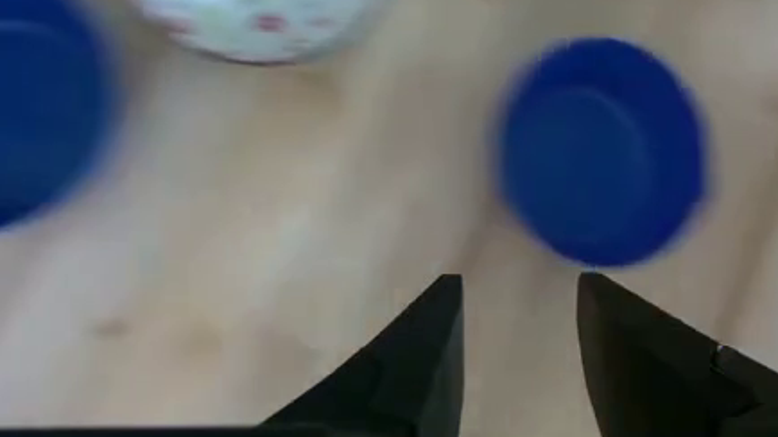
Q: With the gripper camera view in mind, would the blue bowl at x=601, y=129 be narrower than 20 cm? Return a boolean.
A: true
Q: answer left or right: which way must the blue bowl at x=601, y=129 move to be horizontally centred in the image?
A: left
